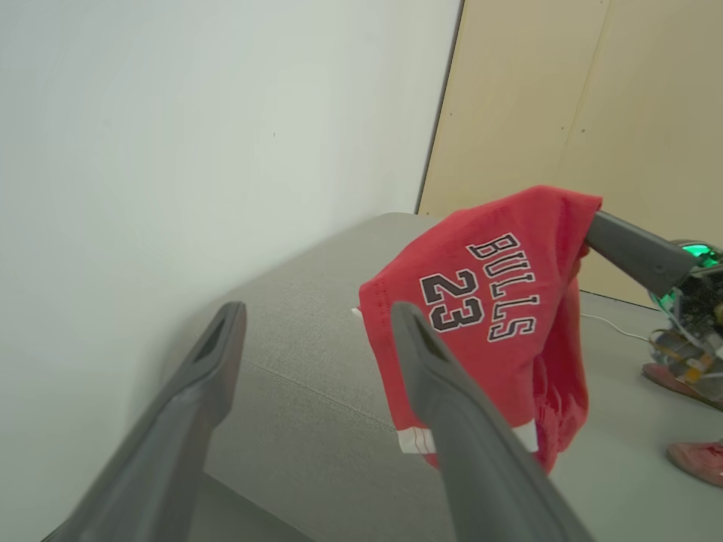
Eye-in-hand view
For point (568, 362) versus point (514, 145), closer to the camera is point (568, 362).
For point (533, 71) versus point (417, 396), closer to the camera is point (417, 396).
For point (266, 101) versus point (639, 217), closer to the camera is point (266, 101).
